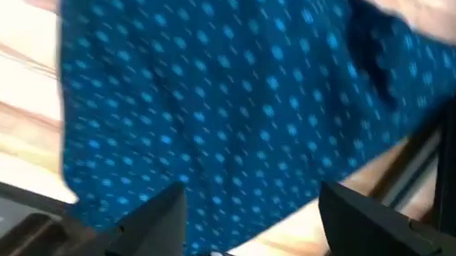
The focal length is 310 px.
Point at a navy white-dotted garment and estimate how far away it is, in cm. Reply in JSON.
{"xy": [246, 81], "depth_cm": 17.4}
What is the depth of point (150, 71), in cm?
19.5
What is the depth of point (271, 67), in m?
0.17
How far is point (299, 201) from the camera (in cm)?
22.1
